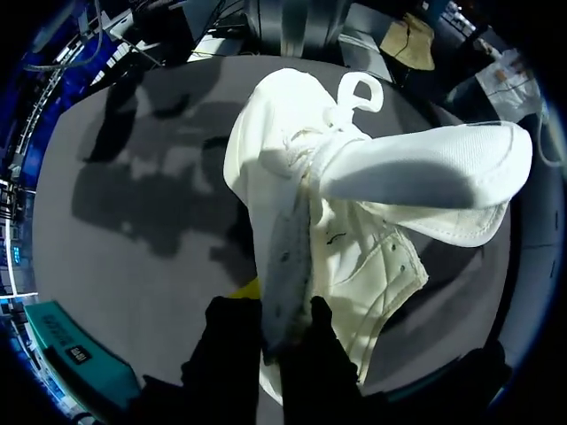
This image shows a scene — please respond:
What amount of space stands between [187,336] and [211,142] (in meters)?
0.268

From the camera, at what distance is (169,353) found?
188mm

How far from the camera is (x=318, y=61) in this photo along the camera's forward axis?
25.3cm

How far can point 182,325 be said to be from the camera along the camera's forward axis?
0.197m

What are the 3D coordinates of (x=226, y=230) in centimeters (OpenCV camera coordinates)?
(-6.0, 2.2, 21.5)

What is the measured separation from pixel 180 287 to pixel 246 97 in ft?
0.916

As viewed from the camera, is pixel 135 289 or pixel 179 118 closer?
pixel 135 289

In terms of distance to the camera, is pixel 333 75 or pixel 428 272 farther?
pixel 333 75

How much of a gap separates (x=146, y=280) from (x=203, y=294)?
0.300 ft

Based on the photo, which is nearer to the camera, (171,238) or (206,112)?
(171,238)

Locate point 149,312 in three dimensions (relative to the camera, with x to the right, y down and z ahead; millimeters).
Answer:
(-187, 147, 196)

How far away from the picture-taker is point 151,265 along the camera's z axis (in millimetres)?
206

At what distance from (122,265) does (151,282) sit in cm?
6.4

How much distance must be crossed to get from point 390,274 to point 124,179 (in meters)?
0.384

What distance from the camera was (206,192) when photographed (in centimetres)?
22.0

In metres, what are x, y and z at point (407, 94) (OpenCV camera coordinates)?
(0.261, -0.236, 0.250)

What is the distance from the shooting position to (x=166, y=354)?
0.615ft

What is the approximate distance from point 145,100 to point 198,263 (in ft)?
1.020

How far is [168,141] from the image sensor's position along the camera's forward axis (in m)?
0.228

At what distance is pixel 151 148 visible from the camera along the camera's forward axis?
0.742 feet

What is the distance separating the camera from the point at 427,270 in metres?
0.211
